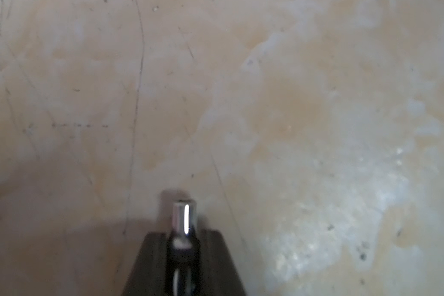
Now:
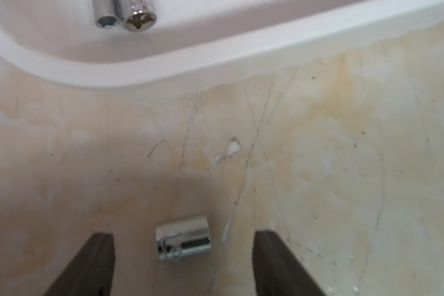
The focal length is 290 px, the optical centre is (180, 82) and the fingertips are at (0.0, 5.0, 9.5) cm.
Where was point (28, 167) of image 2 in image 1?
out of view
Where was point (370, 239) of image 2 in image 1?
[137, 86]
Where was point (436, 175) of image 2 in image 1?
out of view
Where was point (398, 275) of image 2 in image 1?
[170, 108]
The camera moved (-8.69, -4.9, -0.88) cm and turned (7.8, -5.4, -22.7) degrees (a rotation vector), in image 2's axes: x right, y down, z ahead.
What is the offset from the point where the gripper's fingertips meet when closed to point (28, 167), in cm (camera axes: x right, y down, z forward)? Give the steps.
Same point in image 1: out of view, so can't triangulate
Depth by eye ≈ 13.0 cm
Right of the camera ≈ -6.8 cm
Down from the camera ≈ 3.6 cm
Offset = (right, down, depth) − fingertips = (-6.8, 3.6, 13.0) − (0.0, 5.0, 9.5) = (-6.8, -1.4, 3.5) cm
If I closed now, would that point be between the fingertips? no
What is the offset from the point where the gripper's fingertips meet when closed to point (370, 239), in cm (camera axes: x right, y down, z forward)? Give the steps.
Same point in image 1: (137, 86)
Lens distortion: small
With the camera's turn undone = (137, 86) rotated by (-7.8, 5.4, 22.7) degrees = (158, 113)
Shift in x = 158 − 370 = -212 px
Pixels from centre = 158 − 180 = -22 px
Depth = (focal length × move right − pixels from centre × move ahead) / shift = (290 × (-8.69) − (-22) × (-0.88)) / (-212) = (-2520.1 − 19.36) / (-212) = -2539.46 / (-212) = 12.0 cm
Right of the camera ≈ 7.9 cm
Down from the camera ≈ 6.1 cm
Offset = (right, down, depth) − fingertips = (7.9, 6.1, 12.0) − (0.0, 5.0, 9.5) = (7.9, 1.1, 2.5) cm
If I closed now, would that point be between the fingertips? no
